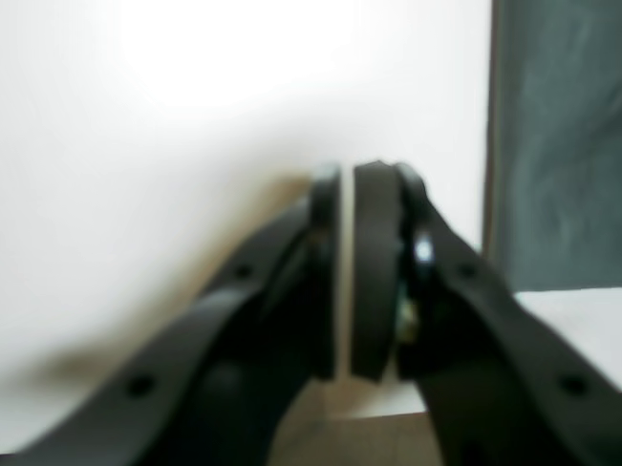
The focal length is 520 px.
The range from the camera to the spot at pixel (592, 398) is 61 mm.
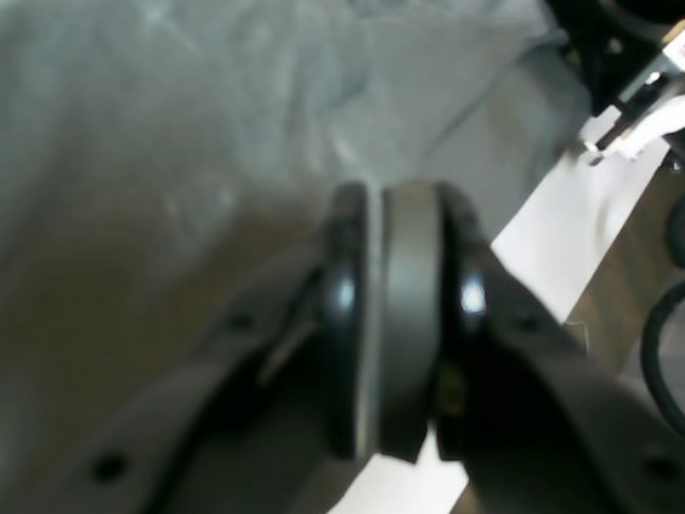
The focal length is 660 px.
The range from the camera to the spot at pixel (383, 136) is 249 mm.
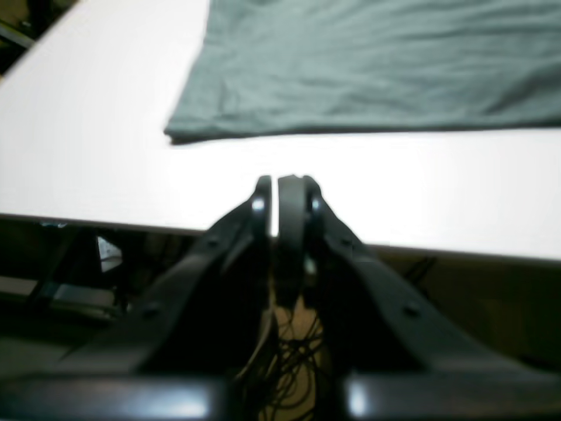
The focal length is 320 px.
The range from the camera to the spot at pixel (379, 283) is 71 mm.
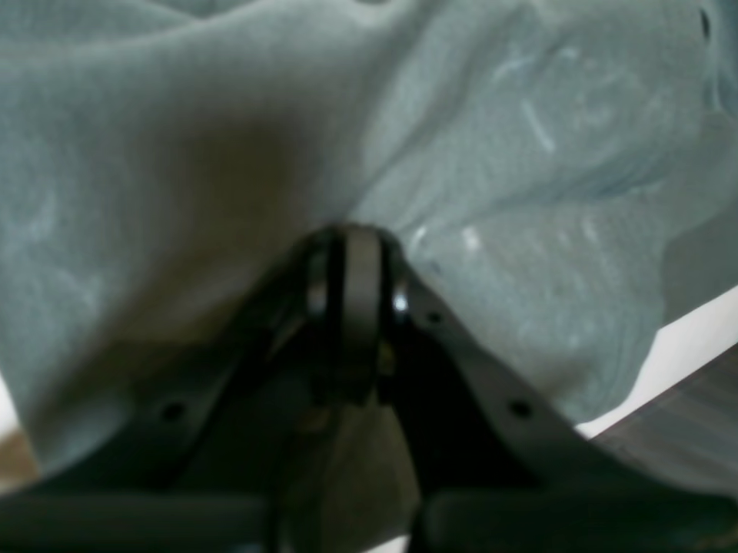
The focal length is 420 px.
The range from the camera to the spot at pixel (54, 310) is 83 mm.
